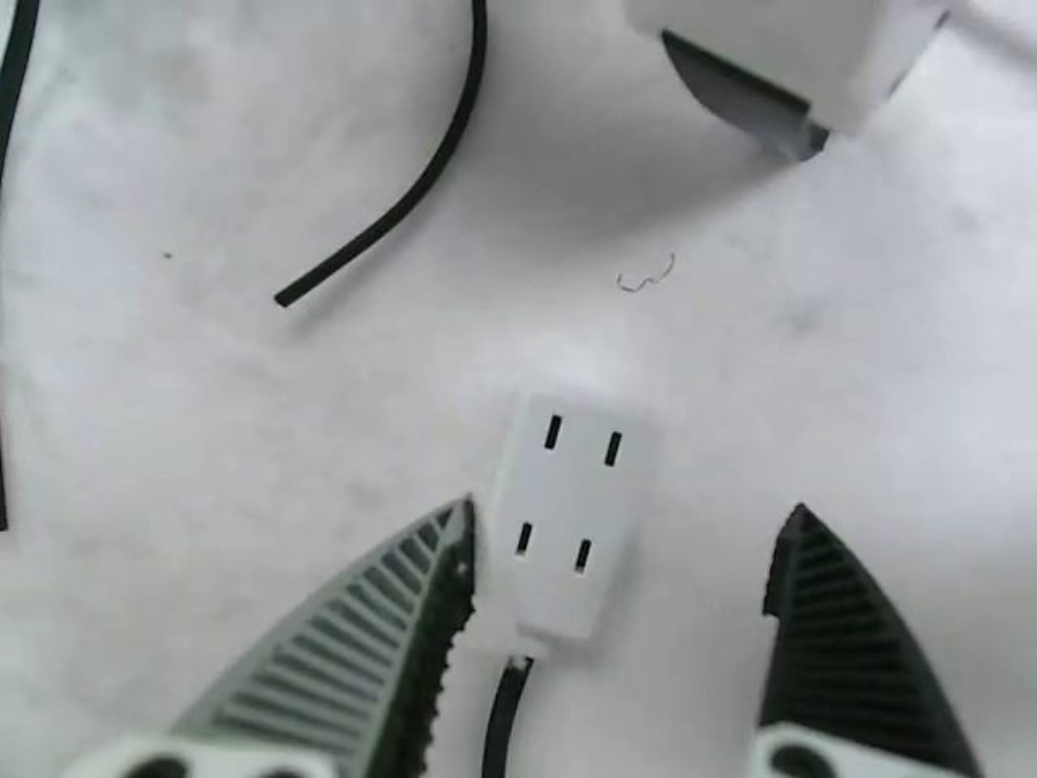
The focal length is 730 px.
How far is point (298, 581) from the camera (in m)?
0.170
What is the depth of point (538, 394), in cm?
16.2
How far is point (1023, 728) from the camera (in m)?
0.157
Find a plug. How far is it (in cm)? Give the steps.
Position in the image: (571, 477)
Edge pixels: (529, 639), (589, 407)
Size in the image = √((589 − 529)² + (639 − 407)²) = 240 px
Real size ≈ 5.5 cm
Depth = focal length × real size ÷ size in the image = 730 × 5.5 ÷ 240 = 16.7 cm
